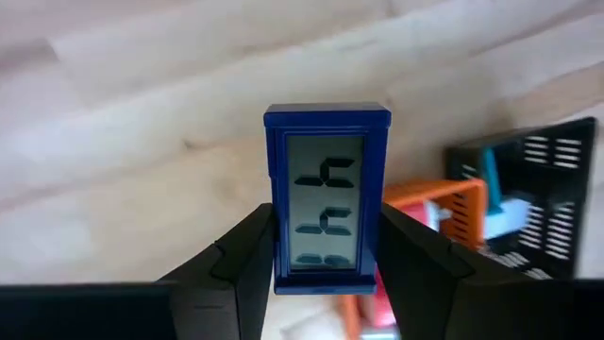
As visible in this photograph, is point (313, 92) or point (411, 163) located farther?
point (411, 163)

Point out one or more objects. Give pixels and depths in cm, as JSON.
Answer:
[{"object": "grey segmented display", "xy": [326, 199], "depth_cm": 9.6}]

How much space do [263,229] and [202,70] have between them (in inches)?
6.15

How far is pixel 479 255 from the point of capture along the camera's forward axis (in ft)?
0.224

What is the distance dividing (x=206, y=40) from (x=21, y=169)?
14.2cm

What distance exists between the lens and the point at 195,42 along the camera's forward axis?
0.199 meters

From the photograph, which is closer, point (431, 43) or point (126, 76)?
point (126, 76)

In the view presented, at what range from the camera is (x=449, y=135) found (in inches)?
10.56

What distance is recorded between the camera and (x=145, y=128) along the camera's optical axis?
0.205 meters

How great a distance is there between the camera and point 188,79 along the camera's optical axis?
204mm

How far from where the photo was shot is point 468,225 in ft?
0.772

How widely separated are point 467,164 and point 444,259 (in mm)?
214

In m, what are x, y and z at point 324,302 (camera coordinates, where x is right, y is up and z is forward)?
(0.021, -0.120, 0.279)

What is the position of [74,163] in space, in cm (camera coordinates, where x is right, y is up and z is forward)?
(-14.8, 0.4, 19.9)

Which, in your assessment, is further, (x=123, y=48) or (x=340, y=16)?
(x=340, y=16)

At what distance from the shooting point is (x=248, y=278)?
6.9 cm

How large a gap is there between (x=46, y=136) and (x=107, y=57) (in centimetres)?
6.3

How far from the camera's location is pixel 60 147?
19.5 centimetres
